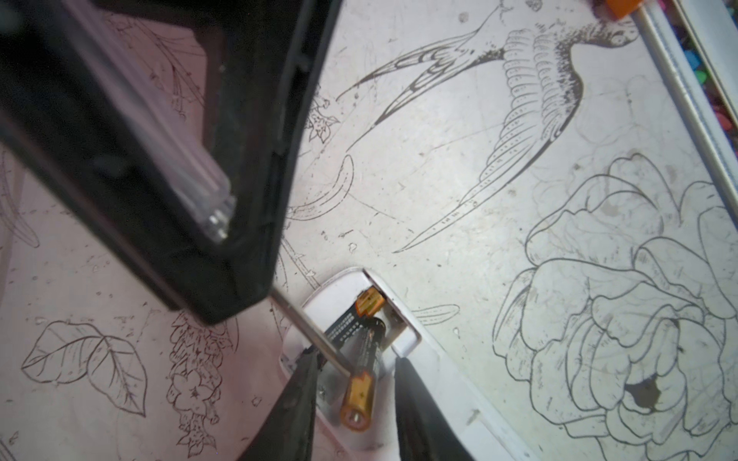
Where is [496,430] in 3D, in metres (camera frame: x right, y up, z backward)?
(0.058, -0.078, -0.106)

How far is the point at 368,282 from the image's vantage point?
0.114m

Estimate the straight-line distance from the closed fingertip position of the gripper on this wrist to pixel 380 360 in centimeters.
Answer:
1.5

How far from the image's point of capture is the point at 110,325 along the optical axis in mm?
128

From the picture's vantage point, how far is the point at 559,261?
0.411 feet

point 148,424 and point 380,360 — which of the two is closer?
point 380,360

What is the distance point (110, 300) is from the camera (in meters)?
0.129

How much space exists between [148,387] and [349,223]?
0.403 ft

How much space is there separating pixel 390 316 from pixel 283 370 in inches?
2.19

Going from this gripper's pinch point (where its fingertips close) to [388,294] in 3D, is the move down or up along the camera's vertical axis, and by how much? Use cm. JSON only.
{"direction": "up", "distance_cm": 2.2}

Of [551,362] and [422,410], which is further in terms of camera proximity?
[551,362]

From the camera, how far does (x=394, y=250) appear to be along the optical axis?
0.128 meters

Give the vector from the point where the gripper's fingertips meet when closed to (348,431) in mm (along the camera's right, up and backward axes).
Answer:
(-2, -27, -10)

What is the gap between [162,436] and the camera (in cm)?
12.4

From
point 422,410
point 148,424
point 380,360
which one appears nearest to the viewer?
point 422,410

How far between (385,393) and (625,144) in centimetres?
16.0

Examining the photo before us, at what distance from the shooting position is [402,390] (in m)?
0.080

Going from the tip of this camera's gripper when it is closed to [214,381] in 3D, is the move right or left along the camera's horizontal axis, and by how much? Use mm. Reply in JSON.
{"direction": "left", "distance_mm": 67}

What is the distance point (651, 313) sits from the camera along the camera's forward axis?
122 mm

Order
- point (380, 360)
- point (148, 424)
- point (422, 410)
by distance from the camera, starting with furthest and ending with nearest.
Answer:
point (148, 424) > point (380, 360) > point (422, 410)

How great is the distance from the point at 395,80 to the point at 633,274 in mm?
145

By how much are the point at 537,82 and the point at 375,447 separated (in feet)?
0.577

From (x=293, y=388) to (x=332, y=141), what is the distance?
0.102 m

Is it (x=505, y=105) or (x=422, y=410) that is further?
(x=505, y=105)

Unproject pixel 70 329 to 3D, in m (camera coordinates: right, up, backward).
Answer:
(-0.141, -0.049, -0.129)

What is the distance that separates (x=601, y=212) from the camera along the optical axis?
126mm

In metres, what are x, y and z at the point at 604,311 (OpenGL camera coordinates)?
(0.119, -0.038, -0.123)
